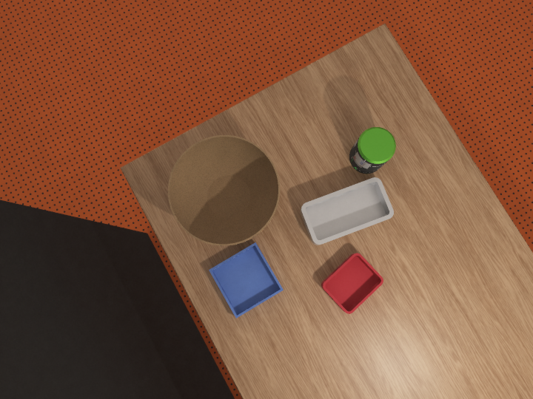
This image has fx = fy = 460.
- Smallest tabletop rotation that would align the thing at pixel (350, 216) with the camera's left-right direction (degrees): 20
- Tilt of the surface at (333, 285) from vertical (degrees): 90
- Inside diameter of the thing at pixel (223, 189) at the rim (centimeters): 21.2
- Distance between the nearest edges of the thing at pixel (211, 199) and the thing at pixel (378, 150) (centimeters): 16.4
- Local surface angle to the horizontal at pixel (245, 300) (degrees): 0
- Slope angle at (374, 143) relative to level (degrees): 0
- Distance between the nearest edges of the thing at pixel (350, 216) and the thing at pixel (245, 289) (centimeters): 10.3
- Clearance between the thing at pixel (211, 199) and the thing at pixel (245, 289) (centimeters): 3.1
